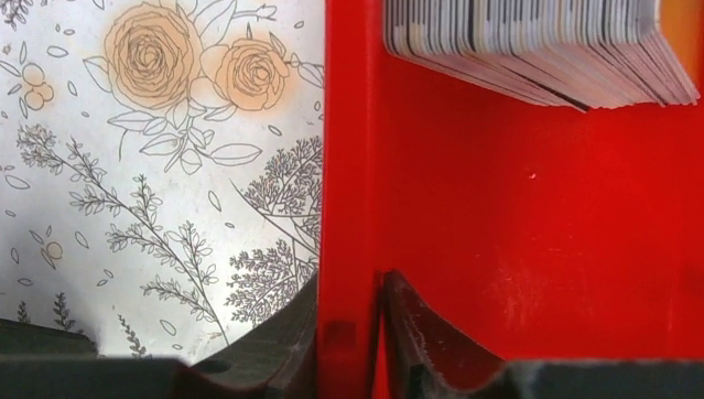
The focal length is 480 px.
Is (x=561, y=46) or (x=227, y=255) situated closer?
(x=561, y=46)

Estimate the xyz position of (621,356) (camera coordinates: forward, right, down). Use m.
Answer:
(0.170, 0.099, 0.058)

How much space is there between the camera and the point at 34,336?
194 mm

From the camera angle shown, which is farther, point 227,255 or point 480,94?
point 227,255

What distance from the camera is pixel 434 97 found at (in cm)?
16.8

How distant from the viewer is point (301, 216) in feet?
0.61

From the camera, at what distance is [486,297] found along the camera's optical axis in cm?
17.4

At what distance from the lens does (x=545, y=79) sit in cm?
12.2

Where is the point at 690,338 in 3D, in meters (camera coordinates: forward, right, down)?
(0.159, 0.117, 0.048)

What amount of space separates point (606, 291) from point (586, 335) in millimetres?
18

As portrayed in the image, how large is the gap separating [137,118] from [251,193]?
54 millimetres

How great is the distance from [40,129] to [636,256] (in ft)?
0.77

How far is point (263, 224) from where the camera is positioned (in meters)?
0.19

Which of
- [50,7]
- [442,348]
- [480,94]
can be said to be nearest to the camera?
[442,348]

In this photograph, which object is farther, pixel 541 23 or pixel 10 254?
pixel 10 254

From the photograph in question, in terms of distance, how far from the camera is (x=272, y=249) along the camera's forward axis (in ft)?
0.62

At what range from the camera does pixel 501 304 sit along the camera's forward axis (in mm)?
174

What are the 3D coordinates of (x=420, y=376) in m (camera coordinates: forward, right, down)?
(0.080, 0.012, 0.030)

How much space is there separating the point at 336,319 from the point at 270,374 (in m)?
0.04

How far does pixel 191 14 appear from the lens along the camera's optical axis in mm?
182

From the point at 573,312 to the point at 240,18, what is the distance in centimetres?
16.4

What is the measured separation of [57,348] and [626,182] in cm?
23.3

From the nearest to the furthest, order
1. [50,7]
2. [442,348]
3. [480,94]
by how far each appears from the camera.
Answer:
[442,348]
[480,94]
[50,7]
